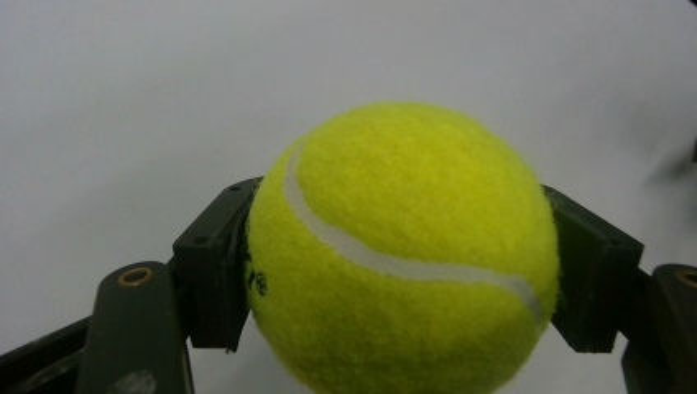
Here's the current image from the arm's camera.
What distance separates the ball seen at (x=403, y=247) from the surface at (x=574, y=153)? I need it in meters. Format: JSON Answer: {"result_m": 0.228}
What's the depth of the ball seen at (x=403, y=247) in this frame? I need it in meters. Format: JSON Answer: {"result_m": 0.059}
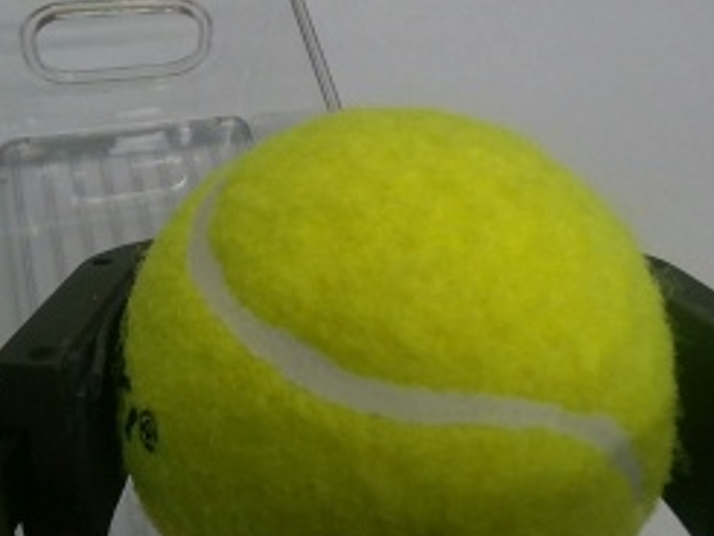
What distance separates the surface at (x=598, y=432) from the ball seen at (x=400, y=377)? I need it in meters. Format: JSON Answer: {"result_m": 0.021}
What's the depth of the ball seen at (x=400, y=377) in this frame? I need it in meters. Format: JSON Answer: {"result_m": 0.058}
